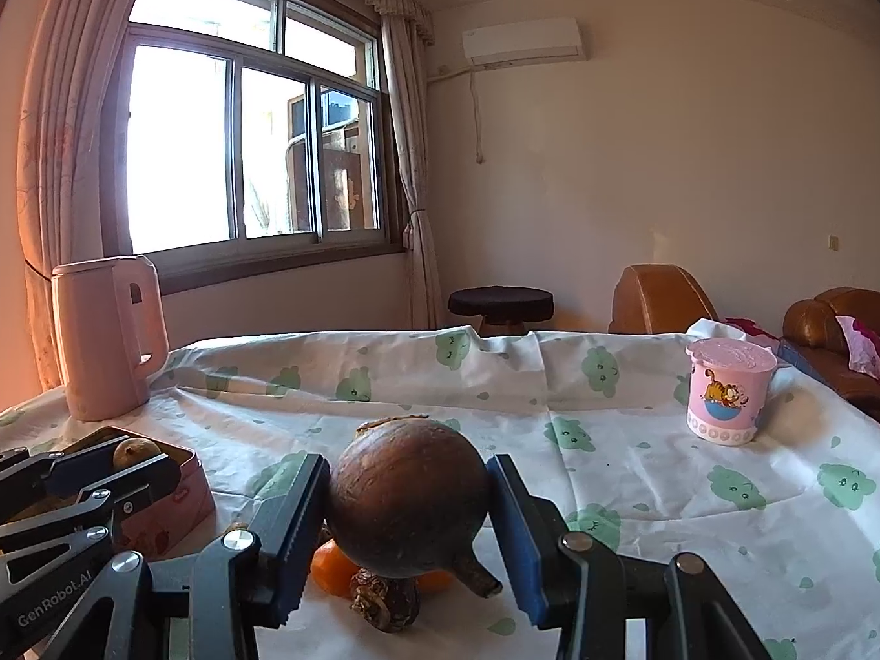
(1) Counting sideways only, which of the pink cartoon mug at (731,372) or the larger dark brown round fruit at (408,491) sits farther from the right side of the frame?
Solution: The larger dark brown round fruit.
(2) A gripper sweeps horizontally across the image from the left edge to the right edge. Which does it pass first, the pink cartoon mug at (731,372) or the larger dark brown round fruit at (408,491)?
Solution: The larger dark brown round fruit.
(3) For an observer way out past the pink cartoon mug at (731,372) and the dark wrinkled fruit at (387,602), facing the camera, which would be the foreground object, the dark wrinkled fruit at (387,602) or the pink cartoon mug at (731,372)?
Solution: The pink cartoon mug.
(4) Ranked by vertical place in the image, with rank 1 nearest the top edge, which of the pink cartoon mug at (731,372) or the larger dark brown round fruit at (408,491) has the higher-numbered rank?
Solution: The larger dark brown round fruit.
